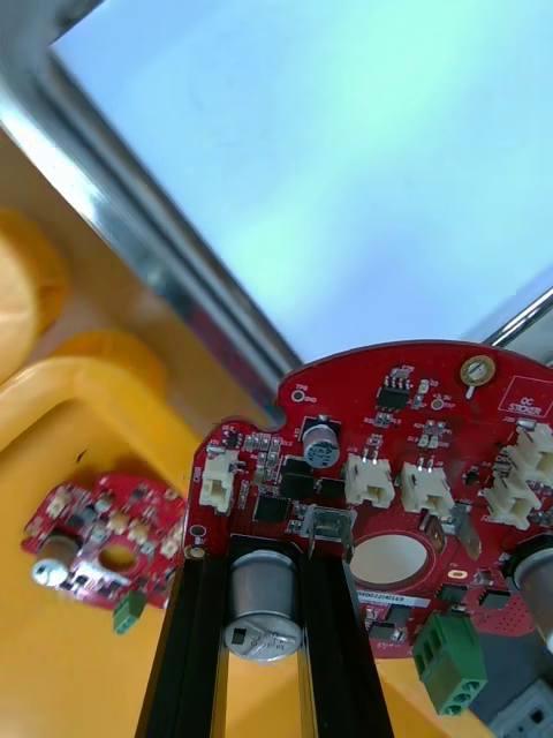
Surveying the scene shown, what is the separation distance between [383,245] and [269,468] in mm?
140

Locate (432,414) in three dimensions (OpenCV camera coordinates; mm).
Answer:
(35, 12, 93)

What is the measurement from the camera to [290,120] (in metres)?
0.183

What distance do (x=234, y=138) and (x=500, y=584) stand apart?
176 mm

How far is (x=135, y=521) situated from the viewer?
21.1 cm

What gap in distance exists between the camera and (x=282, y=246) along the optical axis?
197mm

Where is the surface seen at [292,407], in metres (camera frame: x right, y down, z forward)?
(0.005, 0.010, 0.093)

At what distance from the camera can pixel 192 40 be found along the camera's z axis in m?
0.169

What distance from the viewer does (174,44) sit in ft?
0.553

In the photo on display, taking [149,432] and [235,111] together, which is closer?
[149,432]

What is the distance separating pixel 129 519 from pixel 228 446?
140 mm

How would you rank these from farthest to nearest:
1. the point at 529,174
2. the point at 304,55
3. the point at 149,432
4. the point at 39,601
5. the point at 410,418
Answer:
the point at 39,601, the point at 529,174, the point at 304,55, the point at 149,432, the point at 410,418

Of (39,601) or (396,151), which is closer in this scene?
(396,151)

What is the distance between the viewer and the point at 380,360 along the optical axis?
0.290 ft

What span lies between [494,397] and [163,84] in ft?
0.534

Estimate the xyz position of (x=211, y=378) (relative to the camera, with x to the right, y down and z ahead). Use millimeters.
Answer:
(-25, 10, 210)

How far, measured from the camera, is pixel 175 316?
0.198 m

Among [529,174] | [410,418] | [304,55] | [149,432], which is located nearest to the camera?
[410,418]

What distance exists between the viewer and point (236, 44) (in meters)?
0.172

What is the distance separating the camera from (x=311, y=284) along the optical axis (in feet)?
0.669

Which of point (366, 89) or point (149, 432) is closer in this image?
point (149, 432)

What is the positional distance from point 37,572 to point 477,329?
23.7cm
